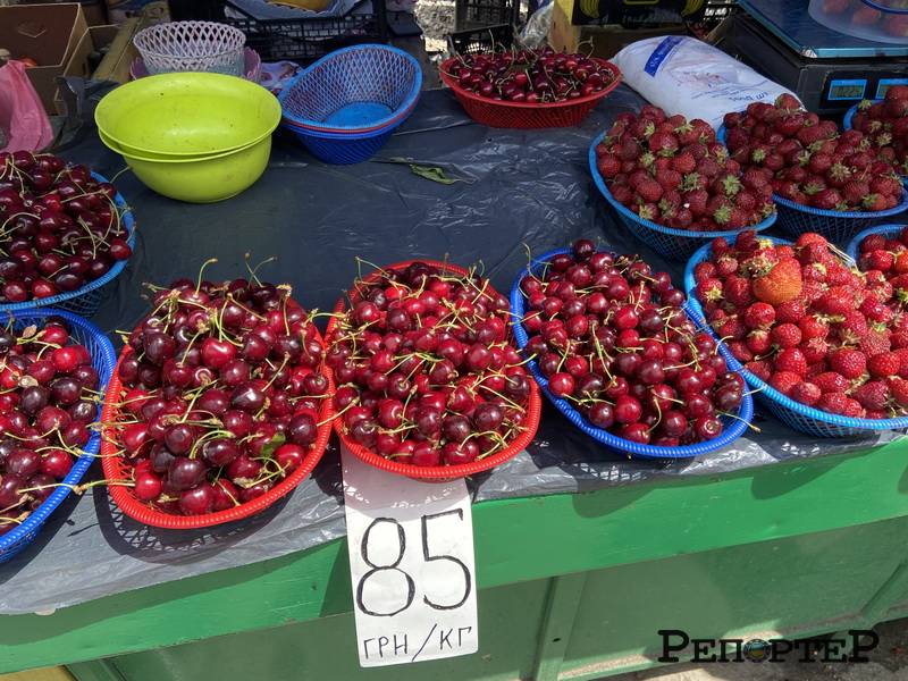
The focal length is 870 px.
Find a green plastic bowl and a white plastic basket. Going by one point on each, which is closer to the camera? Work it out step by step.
Green plastic bowl: at (187, 114), depth ~ 110.0 cm
White plastic basket: at (192, 48), depth ~ 132.2 cm
Comparison: 110.0 < 132.2
Answer: green plastic bowl
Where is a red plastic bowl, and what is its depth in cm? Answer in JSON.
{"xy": [207, 520], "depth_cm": 68.1}
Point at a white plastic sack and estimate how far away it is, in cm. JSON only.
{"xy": [691, 78], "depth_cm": 123.1}
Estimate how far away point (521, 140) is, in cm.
122.6
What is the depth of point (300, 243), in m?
1.04
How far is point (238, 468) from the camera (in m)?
0.69
